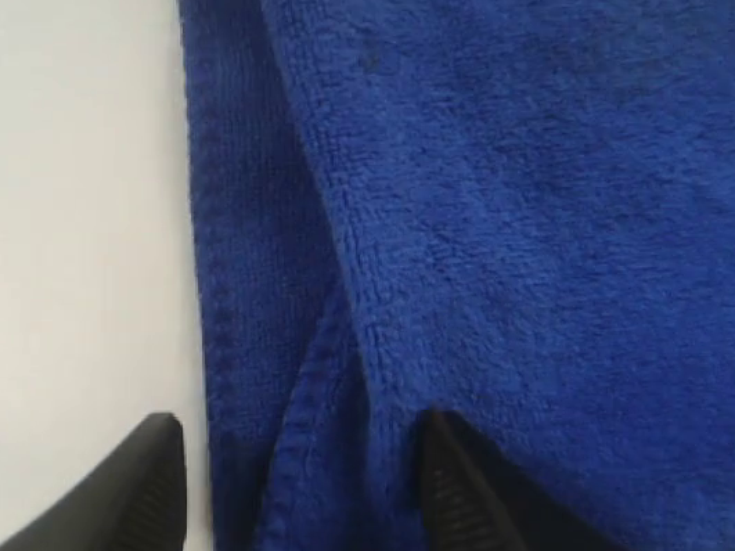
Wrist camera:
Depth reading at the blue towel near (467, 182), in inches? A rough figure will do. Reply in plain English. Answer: The blue towel appears at a camera distance of 5 inches.
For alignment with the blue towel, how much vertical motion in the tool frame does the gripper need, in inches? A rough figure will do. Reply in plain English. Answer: Relative to where the jaws point in the wrist view, the blue towel is 2 inches up.
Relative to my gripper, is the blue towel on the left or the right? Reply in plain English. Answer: To center on the blue towel, the arm must translate right.
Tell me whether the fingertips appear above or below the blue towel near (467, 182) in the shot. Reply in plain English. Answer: The fingertips appear below the blue towel near (467, 182) in the shot.
